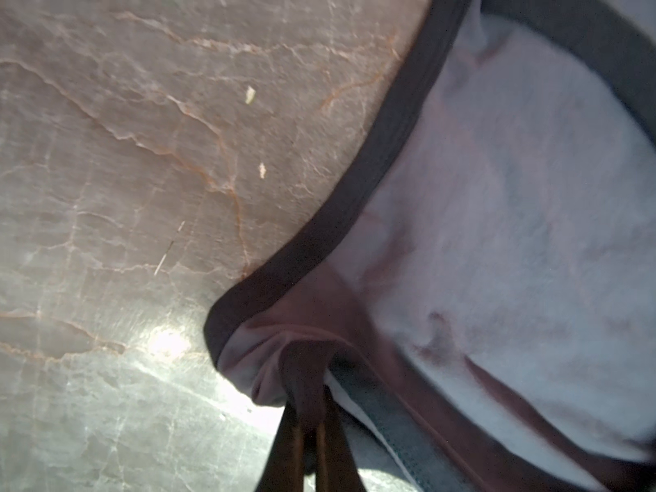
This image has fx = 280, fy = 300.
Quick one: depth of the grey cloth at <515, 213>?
13.3 centimeters
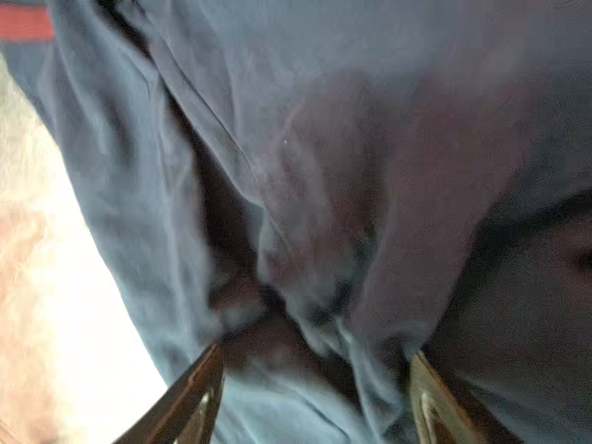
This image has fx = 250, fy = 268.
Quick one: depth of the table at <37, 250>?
27.9 centimeters
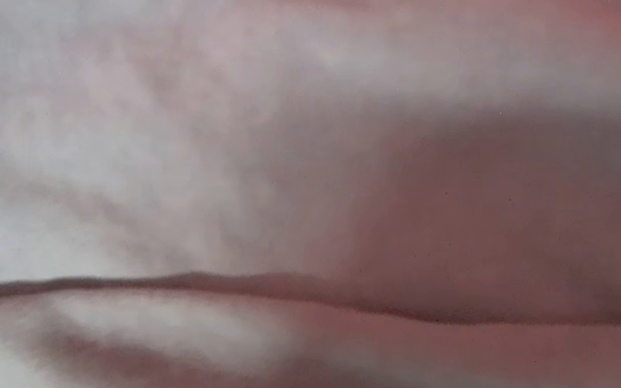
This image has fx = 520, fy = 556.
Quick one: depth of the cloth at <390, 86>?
9.3 centimeters
